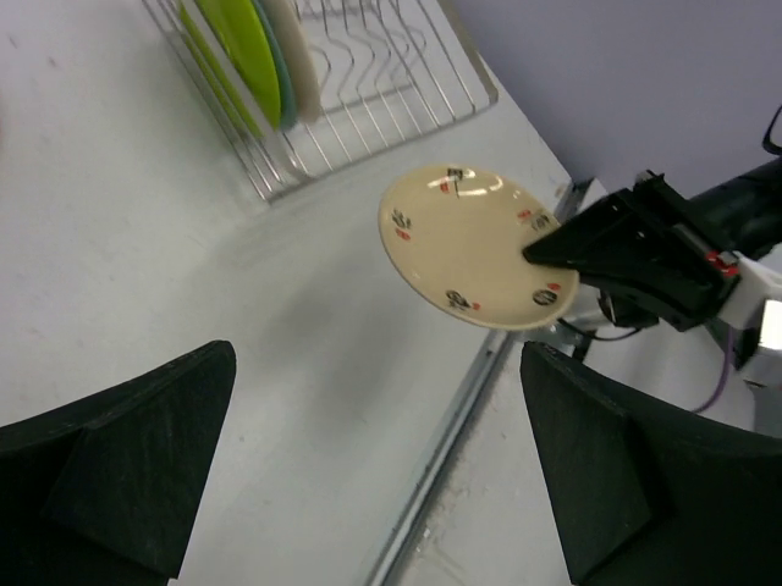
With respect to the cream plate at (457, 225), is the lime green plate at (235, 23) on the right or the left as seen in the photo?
Left.
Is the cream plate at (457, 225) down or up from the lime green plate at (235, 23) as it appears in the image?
Down.
